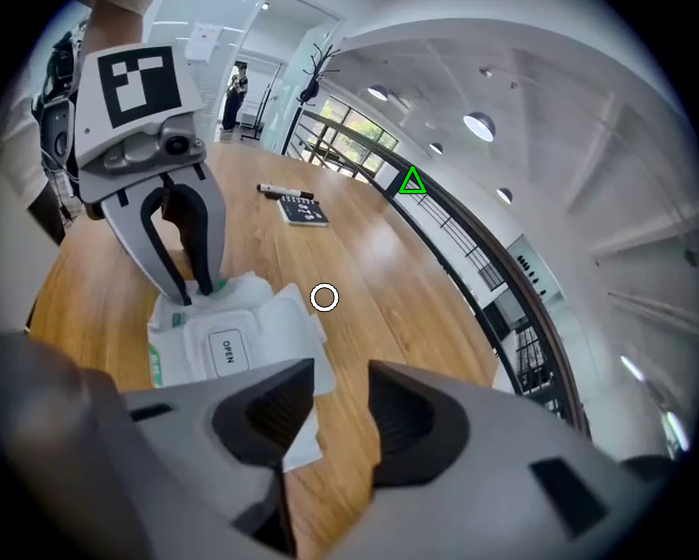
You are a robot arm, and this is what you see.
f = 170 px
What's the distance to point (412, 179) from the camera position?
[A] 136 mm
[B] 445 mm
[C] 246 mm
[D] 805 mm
[D]
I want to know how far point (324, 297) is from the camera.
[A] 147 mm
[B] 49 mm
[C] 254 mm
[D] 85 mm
[C]
